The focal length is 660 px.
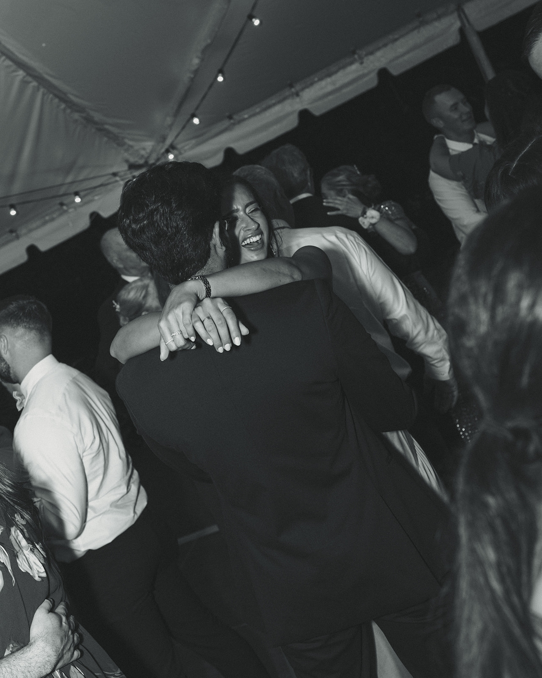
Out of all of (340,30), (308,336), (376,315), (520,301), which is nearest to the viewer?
(520,301)

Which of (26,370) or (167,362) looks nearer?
(167,362)

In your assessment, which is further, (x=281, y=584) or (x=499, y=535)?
(x=281, y=584)

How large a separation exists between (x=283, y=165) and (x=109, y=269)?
375 centimetres

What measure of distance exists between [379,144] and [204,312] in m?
5.32

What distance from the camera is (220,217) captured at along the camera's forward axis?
1.52 meters

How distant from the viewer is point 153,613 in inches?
93.0

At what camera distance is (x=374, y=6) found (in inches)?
155

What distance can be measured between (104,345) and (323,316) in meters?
2.23

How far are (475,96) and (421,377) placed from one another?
13.5ft

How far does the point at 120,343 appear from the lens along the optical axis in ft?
5.15

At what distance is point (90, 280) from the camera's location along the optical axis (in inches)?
249

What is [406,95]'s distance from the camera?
6.09 m

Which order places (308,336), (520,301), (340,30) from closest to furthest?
(520,301)
(308,336)
(340,30)

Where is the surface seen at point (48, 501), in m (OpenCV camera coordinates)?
(-0.73, 0.53, 2.15)

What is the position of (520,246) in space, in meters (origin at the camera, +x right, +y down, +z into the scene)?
(0.25, -0.09, 0.66)

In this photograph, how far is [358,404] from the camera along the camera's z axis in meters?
1.44

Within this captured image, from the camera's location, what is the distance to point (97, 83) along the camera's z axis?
11.7 ft

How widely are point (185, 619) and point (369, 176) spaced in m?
2.11

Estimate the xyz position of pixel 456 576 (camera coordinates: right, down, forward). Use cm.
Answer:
(20, 26, 73)

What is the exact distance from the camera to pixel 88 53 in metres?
3.29

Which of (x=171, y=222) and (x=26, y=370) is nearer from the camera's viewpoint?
(x=171, y=222)

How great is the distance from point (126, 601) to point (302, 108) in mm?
3416
